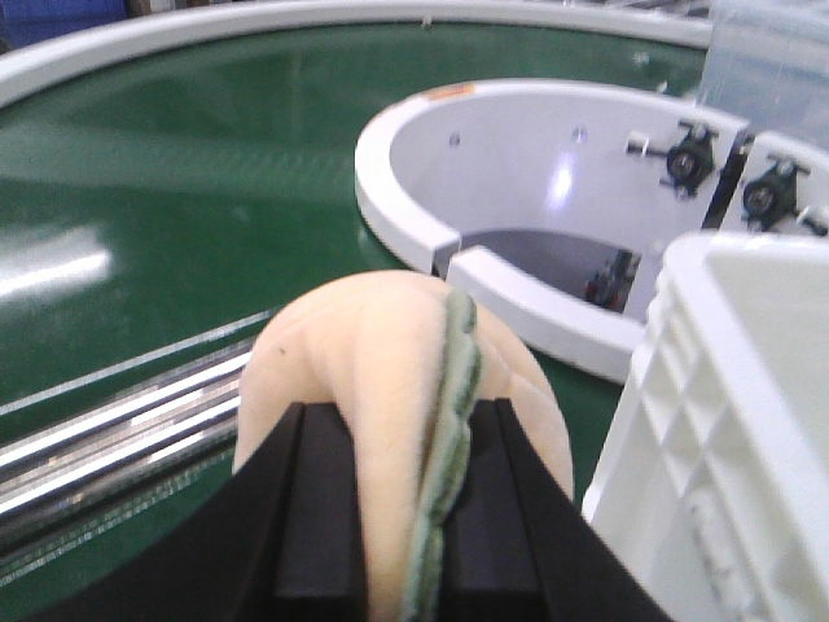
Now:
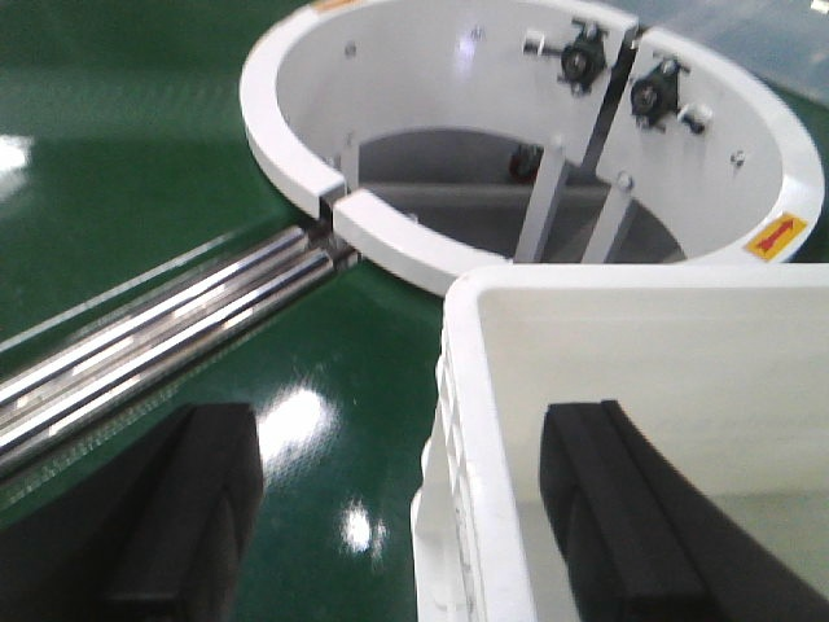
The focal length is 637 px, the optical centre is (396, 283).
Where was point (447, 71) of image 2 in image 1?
[545, 170]
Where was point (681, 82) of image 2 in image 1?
[800, 184]
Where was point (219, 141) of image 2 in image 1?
[329, 204]
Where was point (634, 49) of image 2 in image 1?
[743, 154]
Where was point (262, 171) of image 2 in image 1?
[371, 231]
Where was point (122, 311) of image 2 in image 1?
[224, 353]
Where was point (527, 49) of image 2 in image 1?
[630, 150]
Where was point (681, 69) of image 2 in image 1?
[800, 171]
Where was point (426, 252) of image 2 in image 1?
[552, 309]
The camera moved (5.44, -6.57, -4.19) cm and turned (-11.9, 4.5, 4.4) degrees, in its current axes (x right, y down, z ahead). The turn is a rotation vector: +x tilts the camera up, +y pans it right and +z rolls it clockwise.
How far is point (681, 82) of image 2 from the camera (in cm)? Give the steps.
Match in image 1: (800, 184)
Lens distortion: small
Without the rotation = (800, 184) rotated by (11.9, -4.5, -4.4) degrees = (741, 20)
Parallax in y = 20 - 82 = -62 px
Pixels from centre = 20 - 283 = -263 px
Depth = (focal length * move down - pixels from centre * move ahead) / parallax = (637 * (-6.57) - (-263) * (-4.19)) / (-62) = (-4185.09 - 1101.97) / (-62) = -5287.06 / (-62) = 85.3 cm
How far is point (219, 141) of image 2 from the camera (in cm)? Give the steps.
Match in image 1: (329, 204)
Lens distortion: small
Without the rotation = (329, 204) rotated by (11.9, -4.5, -4.4) degrees = (262, 70)
Parallax in y = 70 - 141 = -71 px
Pixels from centre = 70 - 283 = -213 px
Depth = (focal length * move down - pixels from centre * move ahead) / parallax = (637 * (-6.57) - (-213) * (-4.19)) / (-71) = (-4185.09 - 892.47) / (-71) = -5077.56 / (-71) = 71.5 cm
